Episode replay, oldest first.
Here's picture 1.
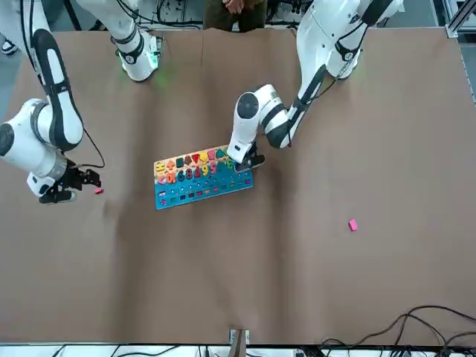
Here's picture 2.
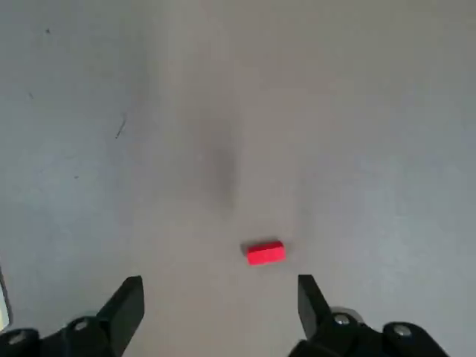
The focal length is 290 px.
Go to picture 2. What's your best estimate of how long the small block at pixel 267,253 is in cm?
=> 3.3 cm.
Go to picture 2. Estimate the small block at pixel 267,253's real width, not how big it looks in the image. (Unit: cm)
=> 1.8 cm.
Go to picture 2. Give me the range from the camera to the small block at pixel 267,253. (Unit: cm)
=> 24.2 cm.
